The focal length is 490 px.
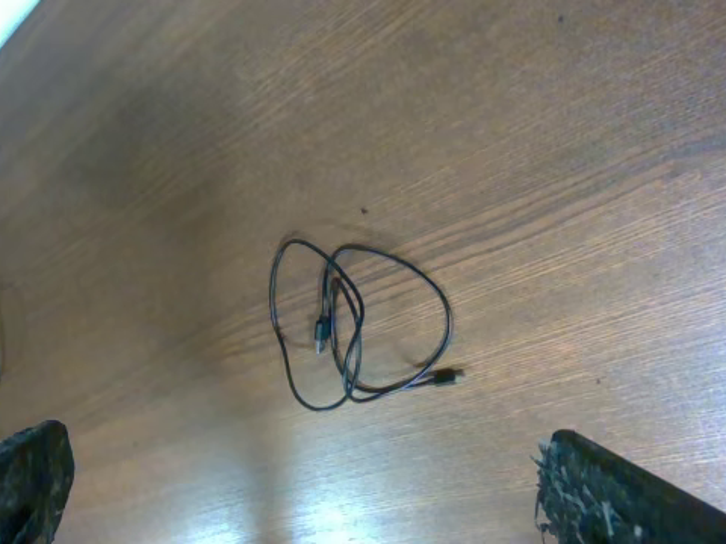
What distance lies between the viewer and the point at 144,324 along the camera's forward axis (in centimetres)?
48.9

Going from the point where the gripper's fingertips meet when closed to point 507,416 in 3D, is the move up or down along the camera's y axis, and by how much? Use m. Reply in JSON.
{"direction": "down", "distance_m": 0.074}

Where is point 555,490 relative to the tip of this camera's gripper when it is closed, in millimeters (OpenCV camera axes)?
(46, 6, 0)

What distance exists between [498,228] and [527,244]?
0.022 meters

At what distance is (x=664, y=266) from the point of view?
33.0 cm

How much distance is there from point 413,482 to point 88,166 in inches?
17.21

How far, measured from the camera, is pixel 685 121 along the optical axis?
31.3 cm

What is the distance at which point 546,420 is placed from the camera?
371 mm

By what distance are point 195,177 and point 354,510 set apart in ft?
1.096

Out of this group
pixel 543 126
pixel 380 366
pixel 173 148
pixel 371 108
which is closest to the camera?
pixel 543 126

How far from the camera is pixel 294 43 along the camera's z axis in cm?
38.5

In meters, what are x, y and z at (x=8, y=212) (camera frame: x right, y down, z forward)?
(-0.417, -0.071, 0.535)

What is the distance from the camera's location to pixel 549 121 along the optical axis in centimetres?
33.6

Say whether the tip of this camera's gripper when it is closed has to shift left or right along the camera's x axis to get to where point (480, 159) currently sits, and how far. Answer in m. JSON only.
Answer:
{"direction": "right", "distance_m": 0.091}

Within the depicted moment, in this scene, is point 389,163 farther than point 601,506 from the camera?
Yes

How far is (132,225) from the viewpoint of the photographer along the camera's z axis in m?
0.473

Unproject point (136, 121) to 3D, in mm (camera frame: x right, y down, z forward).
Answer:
(-217, -145, 449)

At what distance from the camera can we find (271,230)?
42.0cm

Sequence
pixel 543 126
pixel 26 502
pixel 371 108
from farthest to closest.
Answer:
pixel 371 108
pixel 543 126
pixel 26 502

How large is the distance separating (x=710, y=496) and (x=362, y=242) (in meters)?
0.289

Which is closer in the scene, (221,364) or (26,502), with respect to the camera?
(26,502)

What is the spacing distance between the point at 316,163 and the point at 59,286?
349mm

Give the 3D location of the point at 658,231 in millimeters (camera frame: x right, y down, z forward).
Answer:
(184, -25, 327)

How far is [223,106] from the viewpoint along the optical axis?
0.415m

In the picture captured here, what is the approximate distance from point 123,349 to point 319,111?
0.330 metres

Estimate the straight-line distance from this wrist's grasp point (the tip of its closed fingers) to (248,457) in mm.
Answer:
419
